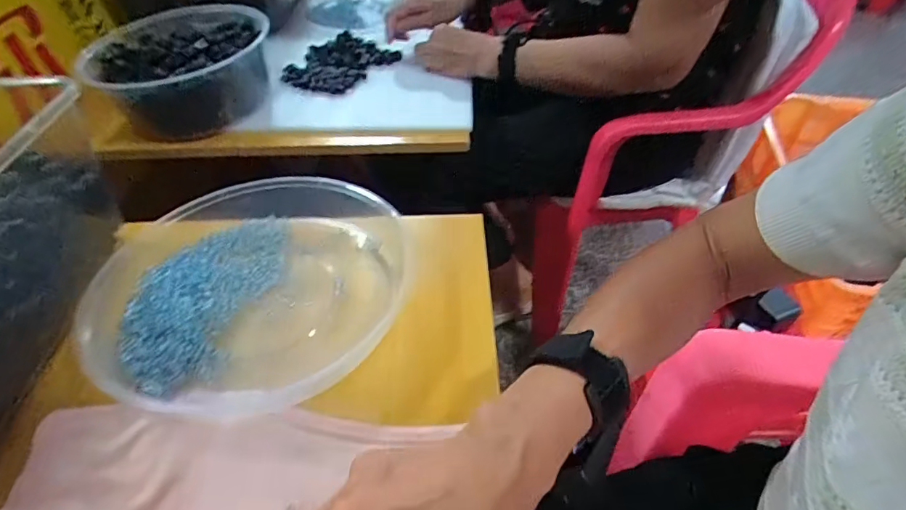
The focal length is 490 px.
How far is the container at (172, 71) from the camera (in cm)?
67.9
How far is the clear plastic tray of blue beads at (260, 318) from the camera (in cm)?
38.8
